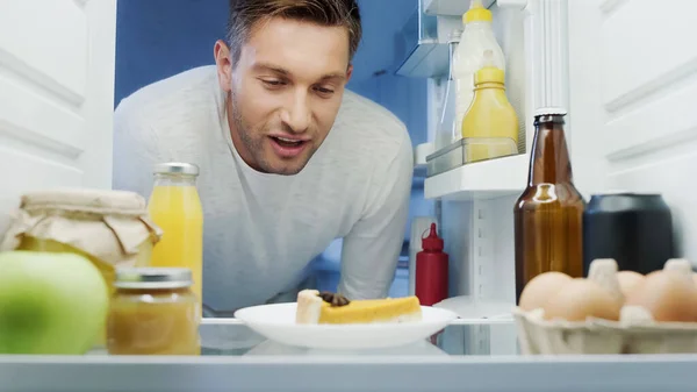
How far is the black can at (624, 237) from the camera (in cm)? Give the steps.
Edge pixels: (583, 235), (674, 235)
Physical size: about 9.9 cm
Size in the image = 674 - 583 = 91 px
Focal length: about 650 px
Depth = focal length * physical size / size in the image = 650 * 9.9 / 91 = 70.7 cm
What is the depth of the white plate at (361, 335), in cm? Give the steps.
Edge pixels: (234, 313), (453, 321)
Physical size: about 19.9 cm
Size in the image = sqrt((453 - 234)^2 + (321 - 313)^2) = 219 px
Depth = focal length * physical size / size in the image = 650 * 19.9 / 219 = 59.1 cm
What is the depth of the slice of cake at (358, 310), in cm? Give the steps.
Edge pixels: (296, 307), (420, 306)
Physical size: about 12.5 cm
Size in the image = sqrt((420 - 296)^2 + (307 - 306)^2) = 124 px
Depth = focal length * physical size / size in the image = 650 * 12.5 / 124 = 65.5 cm
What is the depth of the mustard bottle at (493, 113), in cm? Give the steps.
Edge pixels: (484, 50), (496, 157)
Physical size: about 18.1 cm
Size in the image = sqrt((496 - 484)^2 + (157 - 50)^2) = 108 px
Depth = focal length * physical size / size in the image = 650 * 18.1 / 108 = 108.9 cm
